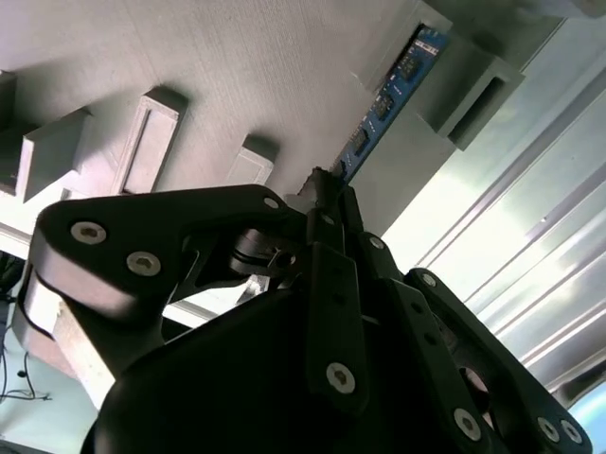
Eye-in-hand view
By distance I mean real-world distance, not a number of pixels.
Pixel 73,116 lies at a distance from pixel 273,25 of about 100 millimeters.
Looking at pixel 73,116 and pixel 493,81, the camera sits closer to pixel 493,81.
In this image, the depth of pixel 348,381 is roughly 67 millimeters.
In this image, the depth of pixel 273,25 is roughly 155 millimeters.
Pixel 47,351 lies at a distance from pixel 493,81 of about 168 millimeters.
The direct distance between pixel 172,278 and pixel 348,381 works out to 40 millimeters.
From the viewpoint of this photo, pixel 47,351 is 83 millimeters away.
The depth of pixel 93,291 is 70 millimeters.
